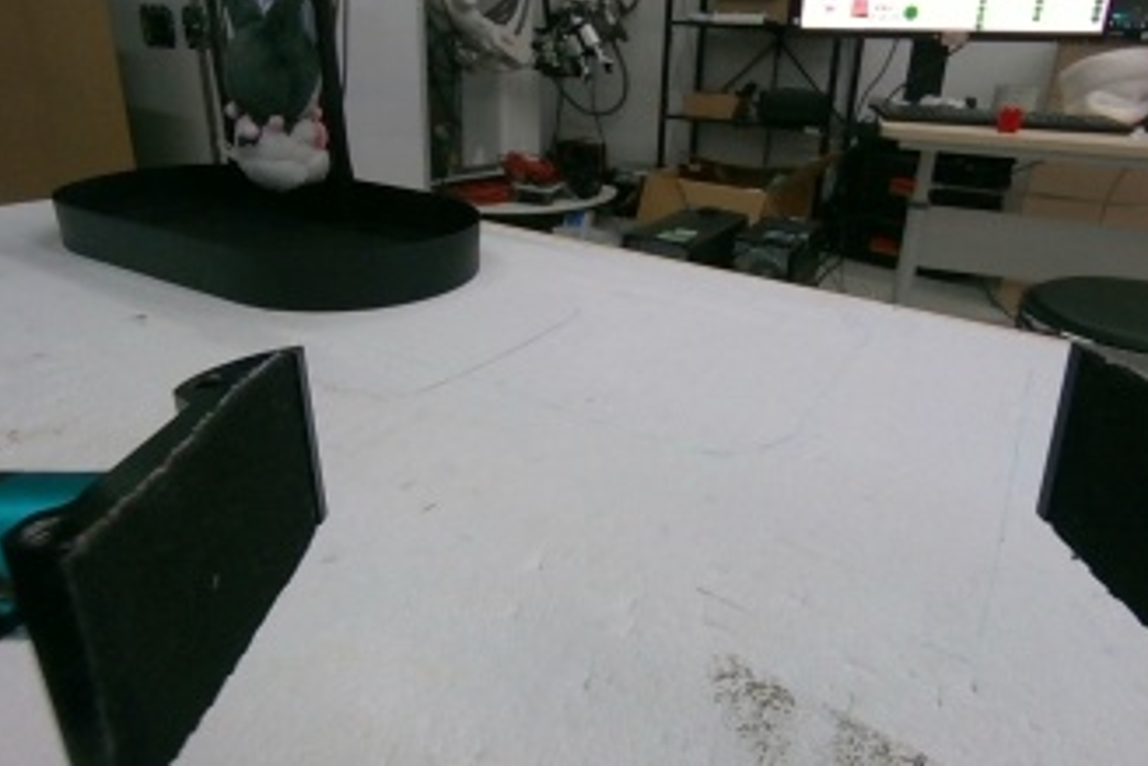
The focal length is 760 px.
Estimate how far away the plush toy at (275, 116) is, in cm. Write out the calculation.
True span ≈ 11.4 cm
Edge pixels: (270, 6), (280, 191)
Span in the image = √((280 − 270)² + (191 − 6)²) = 185 px
Depth = focal length × true span ÷ span in the image = 760 × 11.4 ÷ 185 = 46.8 cm
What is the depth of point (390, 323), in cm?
36.2
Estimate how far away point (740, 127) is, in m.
3.04
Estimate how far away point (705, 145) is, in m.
3.24
